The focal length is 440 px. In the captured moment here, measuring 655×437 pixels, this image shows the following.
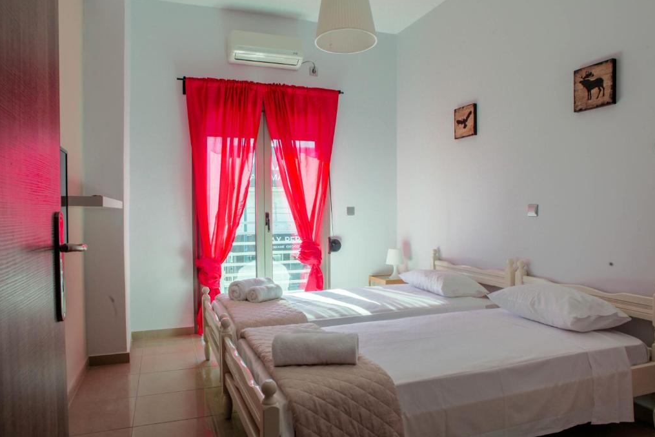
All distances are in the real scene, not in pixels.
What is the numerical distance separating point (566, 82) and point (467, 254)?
1.64 m

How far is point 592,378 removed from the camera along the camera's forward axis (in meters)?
2.14

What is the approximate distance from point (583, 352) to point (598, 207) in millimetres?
1055

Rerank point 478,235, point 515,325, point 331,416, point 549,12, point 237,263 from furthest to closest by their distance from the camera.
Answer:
point 237,263, point 478,235, point 549,12, point 515,325, point 331,416

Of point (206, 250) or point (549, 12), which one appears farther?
point (206, 250)

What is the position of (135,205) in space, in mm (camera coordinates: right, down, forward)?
(-1864, -125, 4252)

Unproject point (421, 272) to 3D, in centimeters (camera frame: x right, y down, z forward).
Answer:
(83, 48, 388)

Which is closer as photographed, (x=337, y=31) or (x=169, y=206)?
(x=337, y=31)

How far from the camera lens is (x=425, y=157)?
4.64 meters

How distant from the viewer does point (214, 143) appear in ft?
14.6

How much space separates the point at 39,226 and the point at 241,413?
1632 mm

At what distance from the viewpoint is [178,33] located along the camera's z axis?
171 inches

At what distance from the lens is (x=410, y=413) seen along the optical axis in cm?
178

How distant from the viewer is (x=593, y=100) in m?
2.79

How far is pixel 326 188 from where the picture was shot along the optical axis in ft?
15.9

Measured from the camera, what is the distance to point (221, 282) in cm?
458

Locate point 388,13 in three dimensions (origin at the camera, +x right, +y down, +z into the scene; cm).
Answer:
(63, -212, 454)

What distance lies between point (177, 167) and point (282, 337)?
9.70 feet

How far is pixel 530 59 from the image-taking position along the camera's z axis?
331 cm

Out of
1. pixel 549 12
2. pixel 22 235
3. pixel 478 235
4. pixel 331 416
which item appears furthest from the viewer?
pixel 478 235

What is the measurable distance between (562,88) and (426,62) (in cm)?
183

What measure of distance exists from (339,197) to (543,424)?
3330 mm

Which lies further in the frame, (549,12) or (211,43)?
(211,43)
